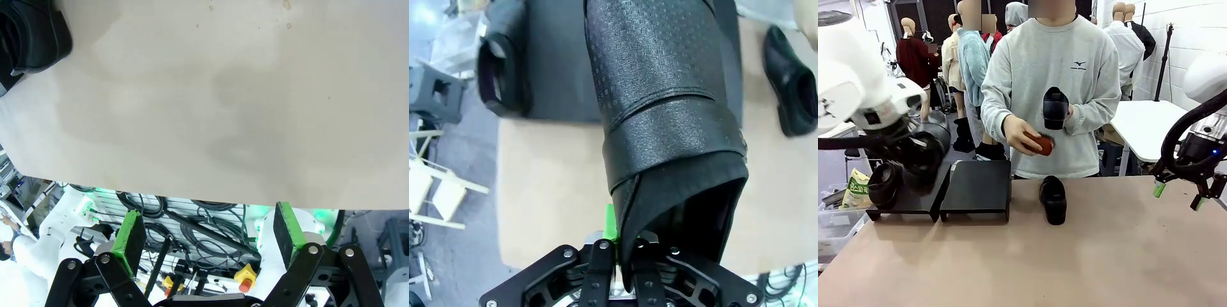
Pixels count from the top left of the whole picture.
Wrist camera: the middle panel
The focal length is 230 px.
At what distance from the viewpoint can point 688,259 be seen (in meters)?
0.093

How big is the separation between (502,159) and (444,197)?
1226 millimetres

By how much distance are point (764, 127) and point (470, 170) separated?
5.598 ft

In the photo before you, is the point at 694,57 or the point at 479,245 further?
the point at 479,245

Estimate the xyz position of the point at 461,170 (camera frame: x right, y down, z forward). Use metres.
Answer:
(-1.120, 0.108, 1.450)

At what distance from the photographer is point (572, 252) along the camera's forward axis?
0.101 metres

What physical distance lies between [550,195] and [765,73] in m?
0.546

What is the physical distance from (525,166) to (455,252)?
5.270 ft

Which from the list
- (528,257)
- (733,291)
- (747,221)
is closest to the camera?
(733,291)

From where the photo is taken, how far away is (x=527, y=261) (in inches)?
17.55

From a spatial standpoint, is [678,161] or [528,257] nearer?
[678,161]

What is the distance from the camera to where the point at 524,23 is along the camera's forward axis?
33.4 cm

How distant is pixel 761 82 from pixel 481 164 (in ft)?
5.326

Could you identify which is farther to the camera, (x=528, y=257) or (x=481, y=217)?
(x=481, y=217)

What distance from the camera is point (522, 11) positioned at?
328 mm

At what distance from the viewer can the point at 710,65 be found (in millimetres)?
100

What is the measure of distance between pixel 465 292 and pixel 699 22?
214.4 centimetres

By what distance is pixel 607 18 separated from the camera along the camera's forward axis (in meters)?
0.108

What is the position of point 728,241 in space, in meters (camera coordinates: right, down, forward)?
(0.237, 0.173, 0.408)

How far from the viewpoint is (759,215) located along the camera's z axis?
404 millimetres

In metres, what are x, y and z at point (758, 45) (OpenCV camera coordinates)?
(0.349, -0.263, 0.429)

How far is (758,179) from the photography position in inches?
16.17

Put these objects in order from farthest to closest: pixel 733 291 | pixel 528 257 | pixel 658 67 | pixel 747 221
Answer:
pixel 528 257
pixel 747 221
pixel 658 67
pixel 733 291
